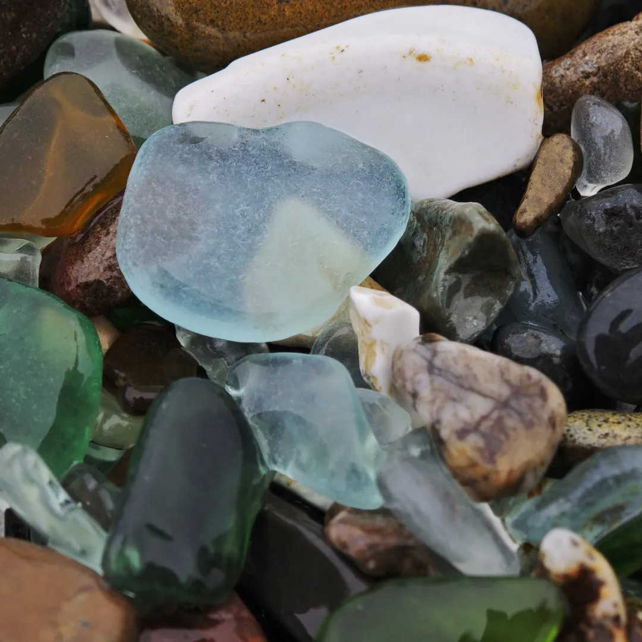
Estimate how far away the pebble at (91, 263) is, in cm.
26.8
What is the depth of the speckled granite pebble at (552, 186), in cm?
27.6
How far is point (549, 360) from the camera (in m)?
0.270
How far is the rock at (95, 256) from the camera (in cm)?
26.8
